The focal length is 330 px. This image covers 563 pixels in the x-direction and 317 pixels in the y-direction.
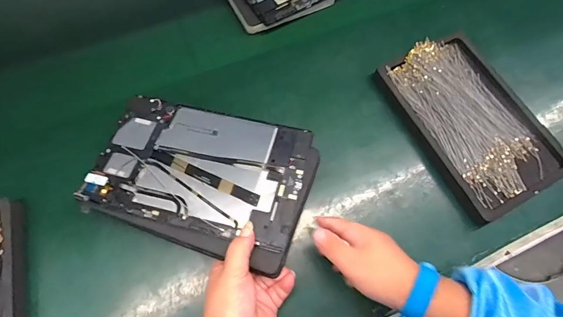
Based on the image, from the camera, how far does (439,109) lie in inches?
17.60

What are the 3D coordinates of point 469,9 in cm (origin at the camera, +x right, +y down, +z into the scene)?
(36.9, -29.2, 64.5)

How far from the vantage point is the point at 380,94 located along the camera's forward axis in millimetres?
465

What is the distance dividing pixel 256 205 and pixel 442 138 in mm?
261

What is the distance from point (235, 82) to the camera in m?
0.496

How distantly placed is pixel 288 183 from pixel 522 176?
0.999ft

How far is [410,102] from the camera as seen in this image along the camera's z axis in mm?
459

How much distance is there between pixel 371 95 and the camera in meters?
0.464

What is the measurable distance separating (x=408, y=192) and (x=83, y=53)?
510 millimetres

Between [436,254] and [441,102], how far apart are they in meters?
0.200

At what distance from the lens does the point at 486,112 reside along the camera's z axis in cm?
44.7

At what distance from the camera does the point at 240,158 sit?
395mm

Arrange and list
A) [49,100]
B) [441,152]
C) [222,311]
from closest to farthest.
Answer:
[222,311], [441,152], [49,100]

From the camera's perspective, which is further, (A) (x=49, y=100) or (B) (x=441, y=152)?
(A) (x=49, y=100)

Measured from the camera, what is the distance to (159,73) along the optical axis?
50.9 centimetres

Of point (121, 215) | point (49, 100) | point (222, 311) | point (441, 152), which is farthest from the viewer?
point (49, 100)

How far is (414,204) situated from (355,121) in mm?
132

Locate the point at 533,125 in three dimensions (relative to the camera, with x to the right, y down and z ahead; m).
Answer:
(0.340, -0.045, 0.444)

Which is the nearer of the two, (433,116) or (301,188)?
(301,188)

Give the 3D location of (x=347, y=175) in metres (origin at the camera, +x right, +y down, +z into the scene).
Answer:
(0.086, 0.022, 0.435)

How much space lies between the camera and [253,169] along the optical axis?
387 millimetres

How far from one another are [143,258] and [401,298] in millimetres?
293
